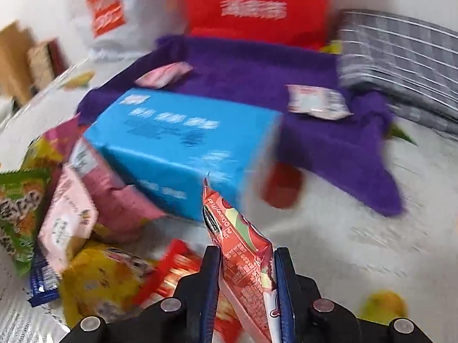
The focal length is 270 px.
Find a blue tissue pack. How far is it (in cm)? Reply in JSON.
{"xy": [164, 141], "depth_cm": 18.2}
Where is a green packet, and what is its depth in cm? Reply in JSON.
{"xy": [22, 199], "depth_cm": 15.1}
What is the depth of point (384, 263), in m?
0.181
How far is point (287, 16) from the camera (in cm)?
33.4
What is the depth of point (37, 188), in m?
0.165
